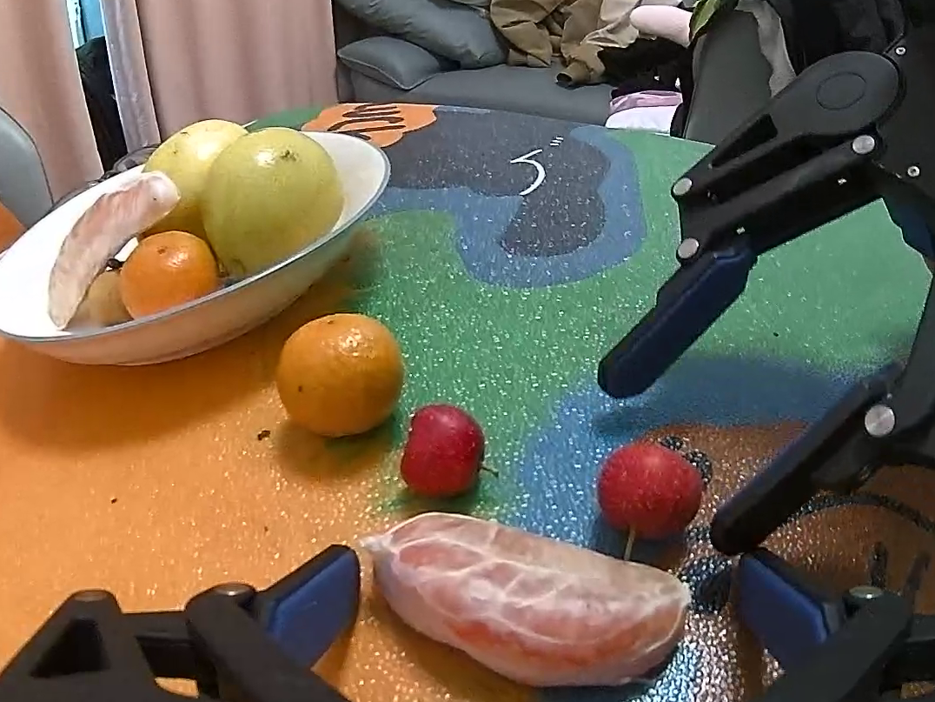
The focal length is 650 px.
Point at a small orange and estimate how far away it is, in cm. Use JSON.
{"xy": [342, 365], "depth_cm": 17.4}
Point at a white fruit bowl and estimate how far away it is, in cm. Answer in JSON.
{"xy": [15, 294], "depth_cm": 21.3}
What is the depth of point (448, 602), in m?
0.130
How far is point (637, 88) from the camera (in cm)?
154.4
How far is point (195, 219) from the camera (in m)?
0.236
